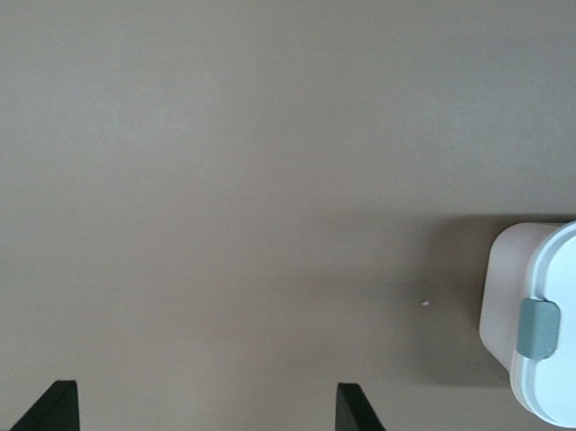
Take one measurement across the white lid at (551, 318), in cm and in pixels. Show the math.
Physical span ~ 21.2 cm
Opposite edges: (551, 234), (551, 422)
Apparent span = 422 - 234 = 188 px
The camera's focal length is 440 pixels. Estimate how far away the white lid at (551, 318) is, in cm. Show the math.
Depth = focal length * physical span / apparent span = 440 * 21.2 / 188 = 49.6 cm
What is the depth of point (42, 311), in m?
0.644
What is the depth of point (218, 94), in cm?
58.2
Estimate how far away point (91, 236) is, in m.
0.622
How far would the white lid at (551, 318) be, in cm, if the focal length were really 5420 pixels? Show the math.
Depth = focal length * physical span / apparent span = 5420 * 21.2 / 188 = 611.2 cm
